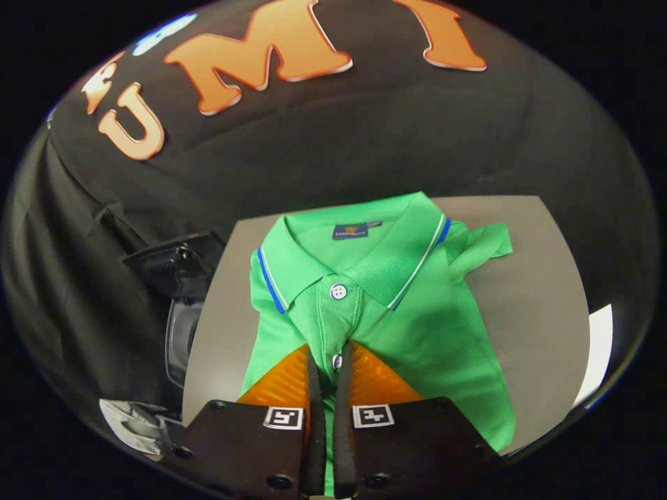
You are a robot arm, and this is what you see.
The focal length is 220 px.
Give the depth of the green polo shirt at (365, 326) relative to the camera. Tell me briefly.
Approximately 5.4 inches.
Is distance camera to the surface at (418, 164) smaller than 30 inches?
yes
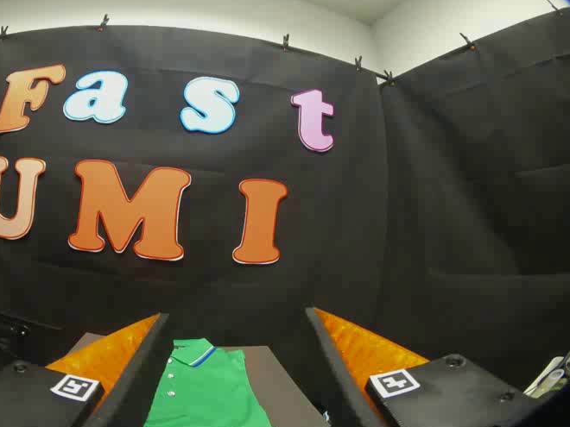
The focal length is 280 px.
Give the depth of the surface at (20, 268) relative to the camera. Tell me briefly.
Approximately 23.3 inches.
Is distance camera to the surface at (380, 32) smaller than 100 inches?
yes
